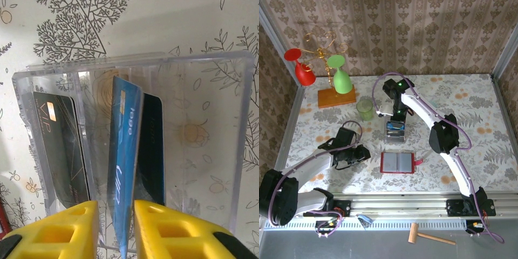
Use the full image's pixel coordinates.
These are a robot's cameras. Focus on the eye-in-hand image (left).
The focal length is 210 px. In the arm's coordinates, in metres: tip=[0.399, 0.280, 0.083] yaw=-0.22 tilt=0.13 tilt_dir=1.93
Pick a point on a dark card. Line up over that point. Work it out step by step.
Dark card: at (60, 146)
Where the gripper would land: (121, 147)
Error right in the image ~ -0.035 m
Error up in the image ~ 0.015 m
Image right, in the arm's axes = (cos(yaw), sin(yaw)) = (cos(-0.22), sin(-0.22)) = (0.976, -0.218)
Image up, in the arm's axes = (-sin(yaw), cos(yaw)) = (0.218, 0.976)
Move = error right * image right + error up * image up = -0.035 * (0.976, -0.218) + 0.015 * (0.218, 0.976) = (-0.031, 0.022) m
Goal = tip + move = (0.399, 0.280) + (-0.031, 0.022) = (0.368, 0.302) m
Length of the move = sqrt((-0.031)**2 + 0.022**2) = 0.038 m
Lined up already (within 0.02 m)? 0.038 >= 0.02, so no
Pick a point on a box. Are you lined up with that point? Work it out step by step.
Box: at (210, 107)
Where the gripper would land: (121, 147)
Error right in the image ~ 0.060 m
Error up in the image ~ 0.031 m
Image right, in the arm's axes = (cos(yaw), sin(yaw)) = (cos(-0.22), sin(-0.22)) = (0.976, -0.218)
Image up, in the arm's axes = (-sin(yaw), cos(yaw)) = (0.218, 0.976)
Move = error right * image right + error up * image up = 0.060 * (0.976, -0.218) + 0.031 * (0.218, 0.976) = (0.065, 0.017) m
Goal = tip + move = (0.399, 0.280) + (0.065, 0.017) = (0.464, 0.297) m
Length of the move = sqrt(0.065**2 + 0.017**2) = 0.067 m
Lined up (within 0.02 m)? 0.067 >= 0.02, so no
